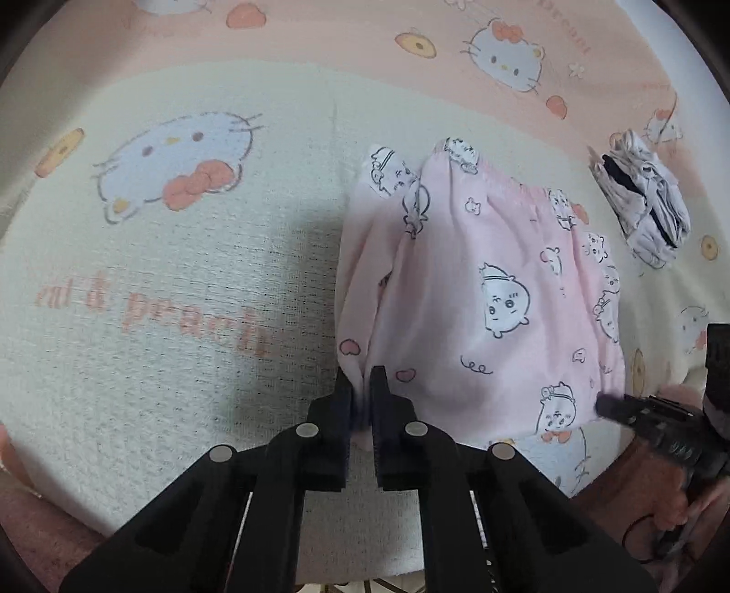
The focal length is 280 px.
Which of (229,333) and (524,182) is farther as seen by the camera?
(524,182)

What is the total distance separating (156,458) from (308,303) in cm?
11.8

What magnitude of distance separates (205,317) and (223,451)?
0.081 meters

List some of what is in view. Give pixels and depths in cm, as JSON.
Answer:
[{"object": "pink pants", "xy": [479, 301], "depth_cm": 12.1}, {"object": "blanket", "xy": [183, 274], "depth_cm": 13.1}]

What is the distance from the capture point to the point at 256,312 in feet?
0.446

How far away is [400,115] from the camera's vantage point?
0.225m

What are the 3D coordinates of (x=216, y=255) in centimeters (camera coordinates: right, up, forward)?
(-8.0, 2.8, 13.9)

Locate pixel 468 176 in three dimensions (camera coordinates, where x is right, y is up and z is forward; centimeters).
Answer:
(6.6, 8.0, 15.0)

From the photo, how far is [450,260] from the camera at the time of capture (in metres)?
0.125

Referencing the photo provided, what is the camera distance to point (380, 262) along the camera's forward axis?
127 mm

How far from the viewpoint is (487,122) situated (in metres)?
0.271

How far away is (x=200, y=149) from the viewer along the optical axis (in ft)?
0.522

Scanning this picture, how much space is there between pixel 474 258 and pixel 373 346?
0.064 metres

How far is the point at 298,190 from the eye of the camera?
166 mm

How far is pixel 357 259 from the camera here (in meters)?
0.133

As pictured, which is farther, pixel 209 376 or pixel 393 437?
pixel 209 376

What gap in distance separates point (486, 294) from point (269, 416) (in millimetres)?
118
